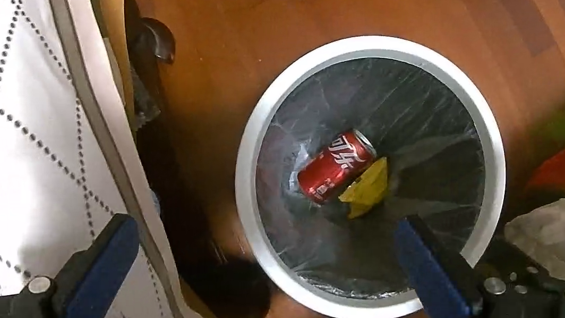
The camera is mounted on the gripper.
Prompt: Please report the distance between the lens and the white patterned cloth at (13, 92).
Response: 11.6 centimetres

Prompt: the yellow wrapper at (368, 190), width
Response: 7.9 centimetres

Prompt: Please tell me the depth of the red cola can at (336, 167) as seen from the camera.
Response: 43.4 centimetres

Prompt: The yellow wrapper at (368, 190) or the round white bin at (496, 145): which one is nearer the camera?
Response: The round white bin

